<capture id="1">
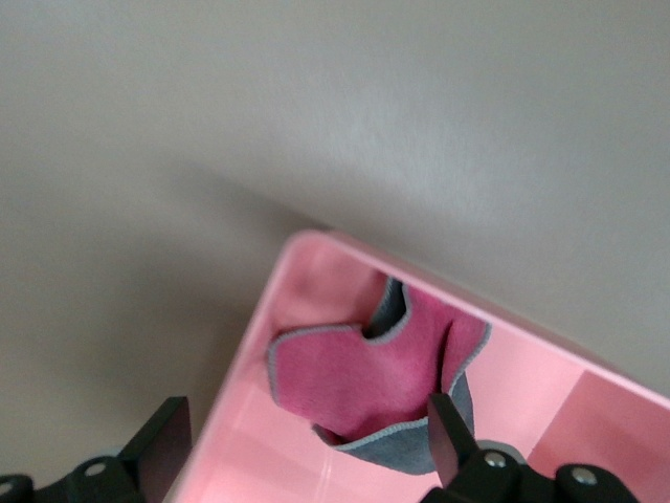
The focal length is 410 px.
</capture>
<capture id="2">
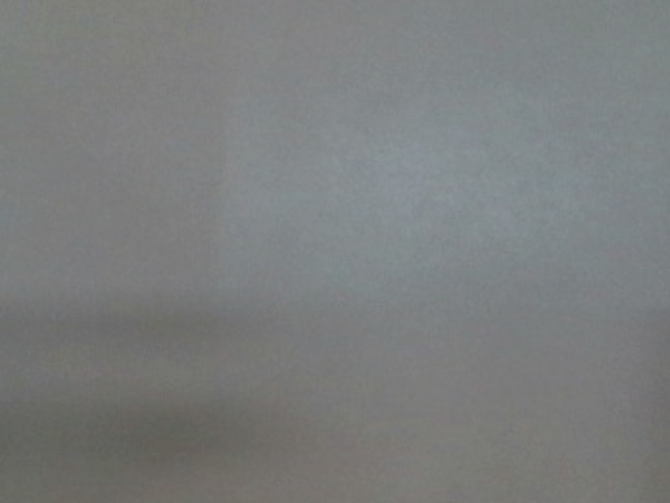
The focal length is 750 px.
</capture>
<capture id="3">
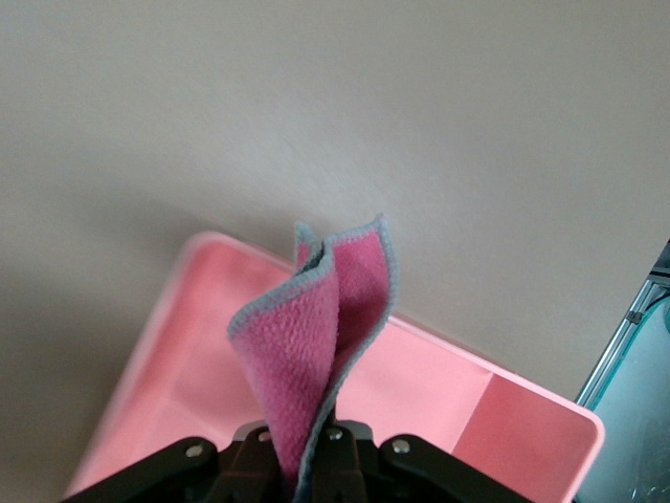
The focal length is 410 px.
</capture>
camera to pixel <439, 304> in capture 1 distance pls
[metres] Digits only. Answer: 0.276
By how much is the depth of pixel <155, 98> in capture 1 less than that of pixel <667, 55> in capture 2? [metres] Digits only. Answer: 0.299
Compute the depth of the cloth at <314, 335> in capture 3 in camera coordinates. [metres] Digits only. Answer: 0.135
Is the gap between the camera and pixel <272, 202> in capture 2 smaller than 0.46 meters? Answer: No.
